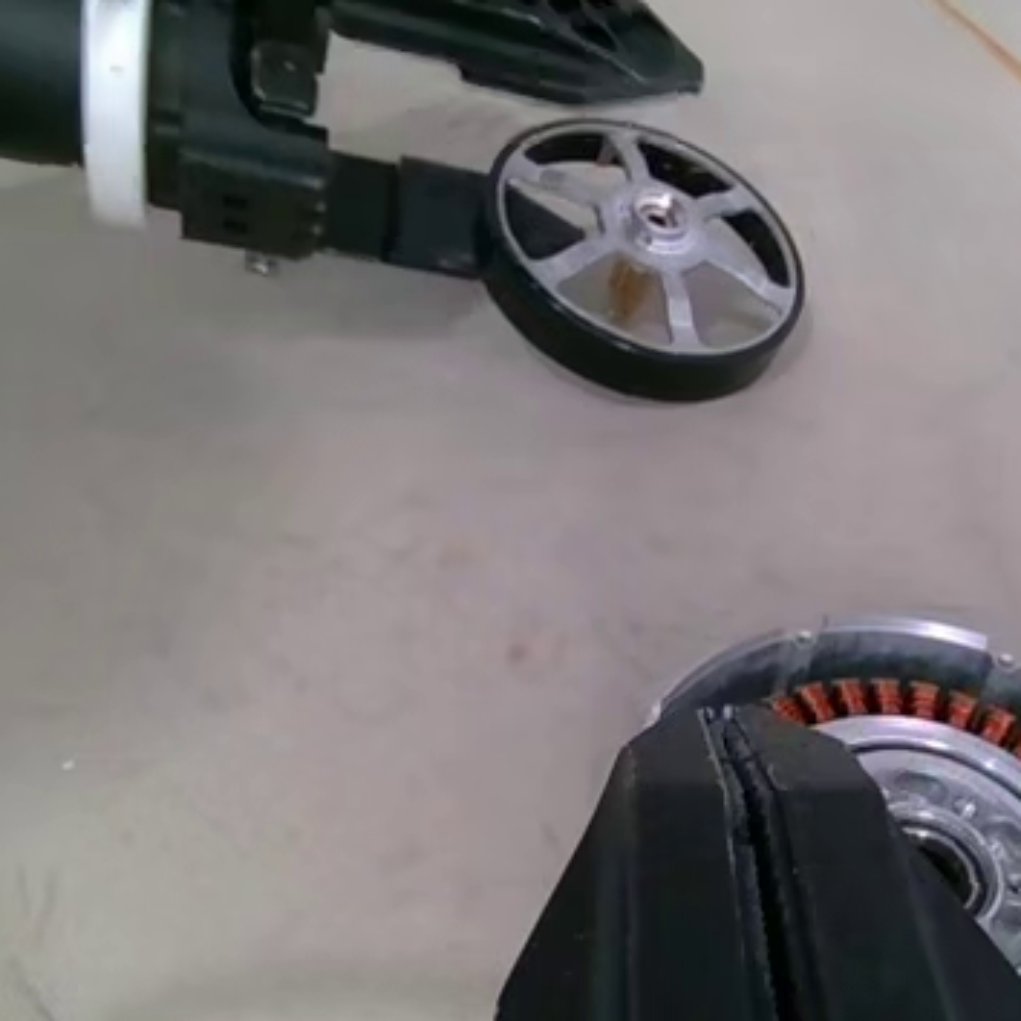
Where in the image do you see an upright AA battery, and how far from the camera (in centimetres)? upright AA battery not found
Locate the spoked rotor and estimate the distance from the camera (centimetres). (x=650, y=258), 28.0 cm
